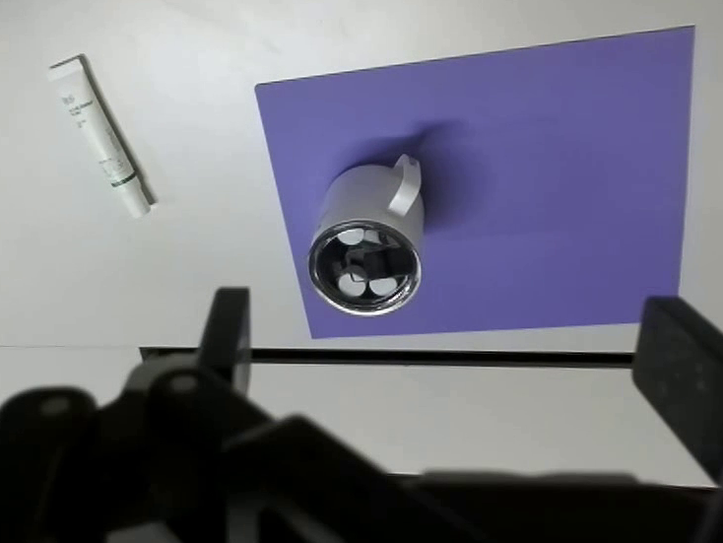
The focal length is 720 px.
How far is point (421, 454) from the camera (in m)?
0.768
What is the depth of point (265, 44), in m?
0.561
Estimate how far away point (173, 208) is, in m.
0.652
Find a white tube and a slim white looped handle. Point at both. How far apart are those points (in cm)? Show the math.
White tube: at (69, 75), depth ≈ 59.1 cm
Slim white looped handle: at (411, 170), depth ≈ 53.9 cm
Offset in the image plane ≈ 28.5 cm
Depth offset = 59.1 − 53.9 = 5.2 cm
Distance = √(offset in the image plane² + depth offset²) = √(28.5² + 5.2²) = 29.0 cm
